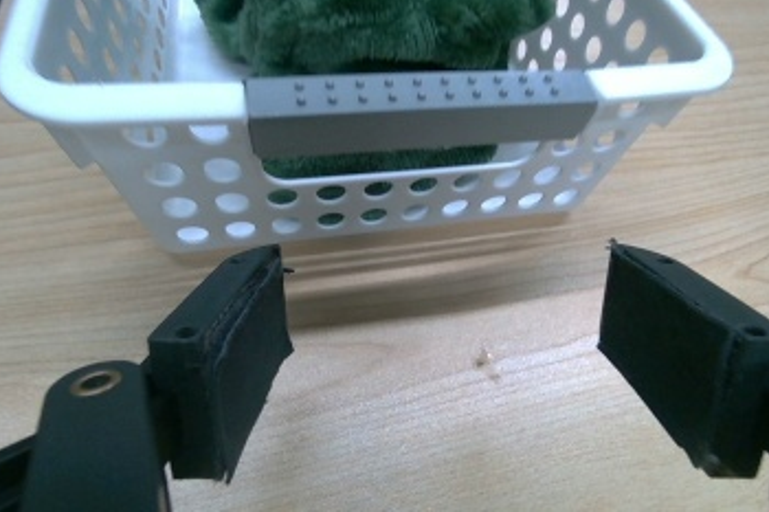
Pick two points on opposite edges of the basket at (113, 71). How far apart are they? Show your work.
True size ≈ 15.7 cm
Edge pixels: (31, 118), (671, 118)
Size in the image = 671 - 31 = 640 px
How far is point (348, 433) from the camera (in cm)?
13.7
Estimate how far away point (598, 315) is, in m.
0.17
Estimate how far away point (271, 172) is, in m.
0.14
